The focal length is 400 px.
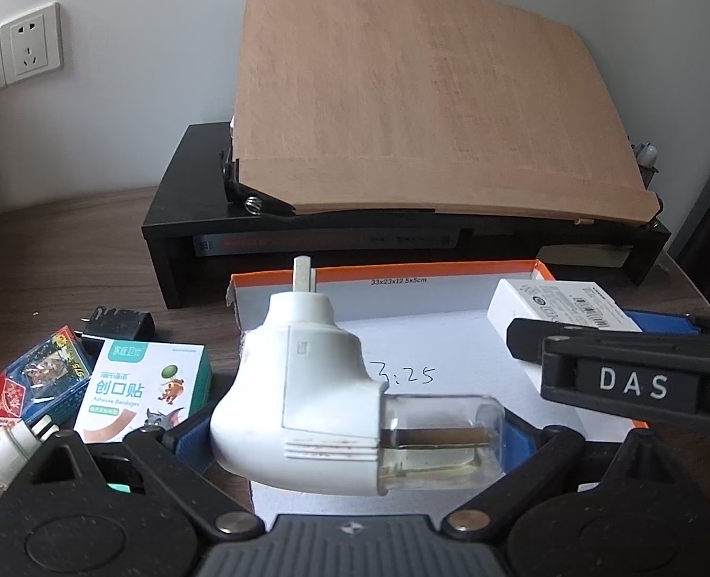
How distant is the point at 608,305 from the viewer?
0.604ft

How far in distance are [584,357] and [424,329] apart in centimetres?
18.8

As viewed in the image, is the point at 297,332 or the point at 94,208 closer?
the point at 297,332

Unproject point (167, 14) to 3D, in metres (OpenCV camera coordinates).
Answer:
(-0.189, -0.285, 0.297)

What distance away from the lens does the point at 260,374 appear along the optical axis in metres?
0.113

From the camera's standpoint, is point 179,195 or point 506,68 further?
point 506,68

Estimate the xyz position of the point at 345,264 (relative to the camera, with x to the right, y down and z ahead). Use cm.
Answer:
(-0.8, -2.0, 33.3)

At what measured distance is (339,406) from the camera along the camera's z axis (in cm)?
10.6

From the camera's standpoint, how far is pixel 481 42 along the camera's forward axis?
313 millimetres

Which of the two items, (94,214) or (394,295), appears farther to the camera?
(94,214)

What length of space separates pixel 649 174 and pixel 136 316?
629mm

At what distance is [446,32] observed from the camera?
306 millimetres

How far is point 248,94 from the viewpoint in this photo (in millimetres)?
255

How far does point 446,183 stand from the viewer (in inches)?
9.94

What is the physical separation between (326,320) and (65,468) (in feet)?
0.297

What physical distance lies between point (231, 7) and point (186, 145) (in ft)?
0.515

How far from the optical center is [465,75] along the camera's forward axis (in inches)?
11.68
